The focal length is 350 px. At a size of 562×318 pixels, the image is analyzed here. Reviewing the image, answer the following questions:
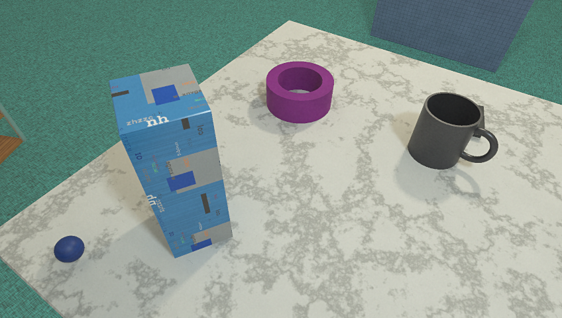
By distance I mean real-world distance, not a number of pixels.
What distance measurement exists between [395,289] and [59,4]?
2.763 meters

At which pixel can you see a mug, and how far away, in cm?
[447,138], 46.9 cm

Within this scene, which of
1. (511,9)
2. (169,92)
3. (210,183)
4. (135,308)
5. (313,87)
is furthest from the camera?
(511,9)

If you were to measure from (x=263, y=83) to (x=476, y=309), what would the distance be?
48.3cm

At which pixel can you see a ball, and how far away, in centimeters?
(69,249), 38.8 centimeters

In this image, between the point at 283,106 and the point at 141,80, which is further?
the point at 283,106

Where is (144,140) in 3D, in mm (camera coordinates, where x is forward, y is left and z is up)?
(276, 109, 15)

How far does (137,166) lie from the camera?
11.47 inches

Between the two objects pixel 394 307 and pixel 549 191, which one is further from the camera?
pixel 549 191

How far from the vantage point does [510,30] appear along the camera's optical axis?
166.7 centimetres

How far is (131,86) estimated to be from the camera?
304 mm

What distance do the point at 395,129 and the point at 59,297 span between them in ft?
1.687

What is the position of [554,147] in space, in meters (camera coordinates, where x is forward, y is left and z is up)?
(0.549, -0.434, 0.018)

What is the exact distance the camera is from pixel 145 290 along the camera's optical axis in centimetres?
38.5

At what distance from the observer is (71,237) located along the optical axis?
15.66 inches

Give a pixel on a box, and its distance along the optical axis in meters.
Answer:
(174,154), 0.299 meters

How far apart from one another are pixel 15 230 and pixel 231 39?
177.9 cm

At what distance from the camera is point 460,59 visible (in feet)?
6.171

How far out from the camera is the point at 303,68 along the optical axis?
610 millimetres

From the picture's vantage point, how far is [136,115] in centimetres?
27.8
